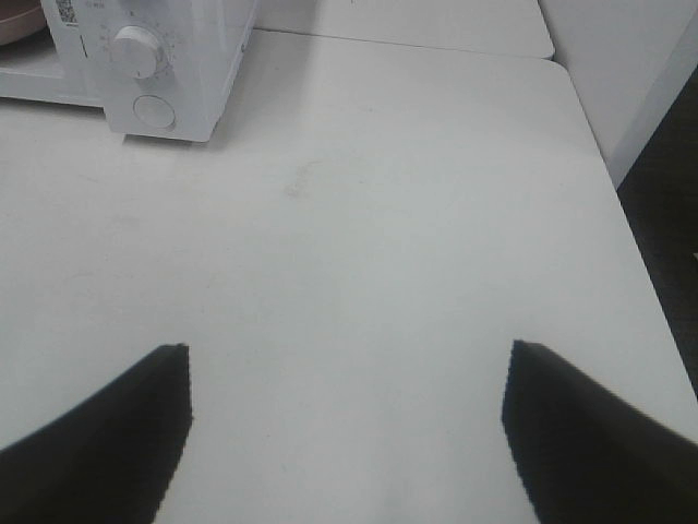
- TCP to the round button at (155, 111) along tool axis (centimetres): 39
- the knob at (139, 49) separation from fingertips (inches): 15
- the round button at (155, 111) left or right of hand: left
